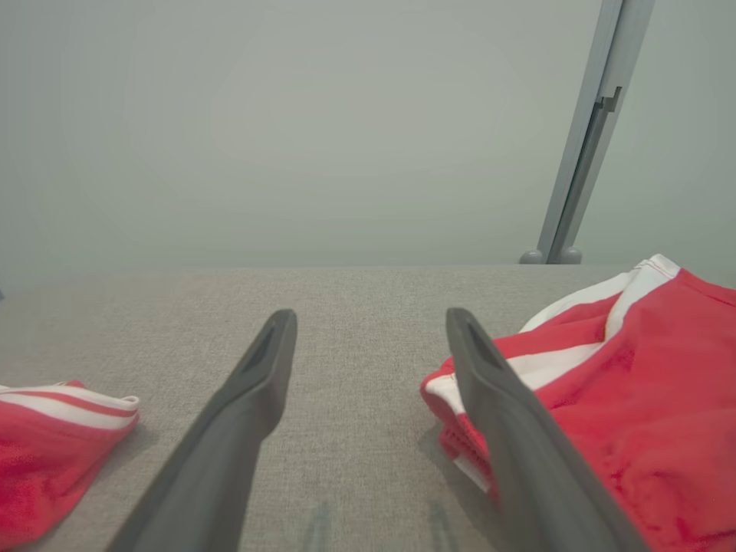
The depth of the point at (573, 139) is 57 centimetres.
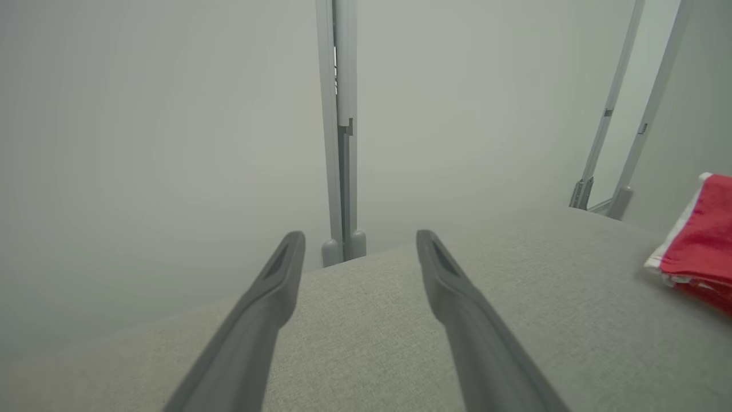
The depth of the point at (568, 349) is 22 centimetres.
